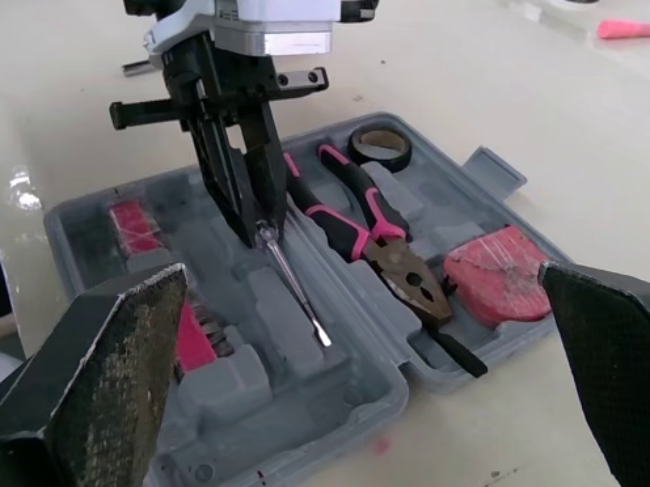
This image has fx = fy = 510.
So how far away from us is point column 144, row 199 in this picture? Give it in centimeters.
30.9 cm
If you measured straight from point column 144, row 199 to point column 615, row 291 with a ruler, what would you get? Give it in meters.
0.281 m
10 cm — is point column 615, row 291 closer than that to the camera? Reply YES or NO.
YES
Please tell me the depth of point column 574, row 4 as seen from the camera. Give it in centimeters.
59.3 cm
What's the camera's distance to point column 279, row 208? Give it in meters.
0.278 m
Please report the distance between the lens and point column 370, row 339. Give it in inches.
9.7 in
